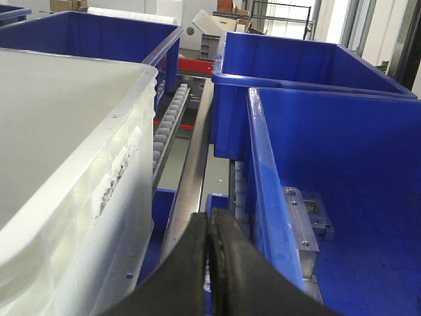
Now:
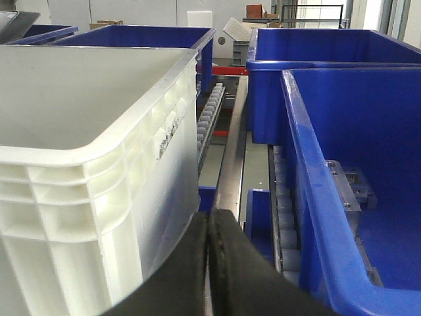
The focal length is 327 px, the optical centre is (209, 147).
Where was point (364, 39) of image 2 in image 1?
[329, 53]
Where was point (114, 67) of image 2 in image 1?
[61, 79]
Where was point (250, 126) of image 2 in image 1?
[212, 139]
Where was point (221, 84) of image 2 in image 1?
[186, 85]
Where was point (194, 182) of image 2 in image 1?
[147, 207]
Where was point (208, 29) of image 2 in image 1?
[176, 27]
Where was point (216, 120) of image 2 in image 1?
[178, 125]
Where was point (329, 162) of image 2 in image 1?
[289, 190]
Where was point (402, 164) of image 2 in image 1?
[359, 189]
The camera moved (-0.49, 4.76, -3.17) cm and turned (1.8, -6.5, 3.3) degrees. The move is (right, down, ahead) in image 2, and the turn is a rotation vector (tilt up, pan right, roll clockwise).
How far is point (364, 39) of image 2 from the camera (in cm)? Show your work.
Same point in image 1: (329, 53)
Lens distortion: small
Corrected for the turn = (329, 53) rotated by (-1.8, 6.5, -3.3) degrees = (366, 52)
Disparity in y = 52 - 39 = 13 px
Pixels from centre = 52 - 147 = -95 px
Depth = (focal length * move down - pixels from centre * move ahead) / disparity = (327 * 4.76 - (-95) * (-3.17)) / 13 = (1556.52 - 301.15) / 13 = 1255.37 / 13 = 96.6 cm
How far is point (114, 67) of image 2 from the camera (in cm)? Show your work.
Same point in image 1: (61, 79)
Lens distortion: small
Corrected for the turn = (61, 79) rotated by (-1.8, 6.5, -3.3) degrees = (101, 100)
Disparity in y = 100 - 67 = 33 px
Pixels from centre = 100 - 147 = -47 px
Depth = (focal length * move down - pixels from centre * move ahead) / disparity = (327 * 4.76 - (-47) * (-3.17)) / 33 = (1556.52 - 148.99) / 33 = 1407.53 / 33 = 42.7 cm
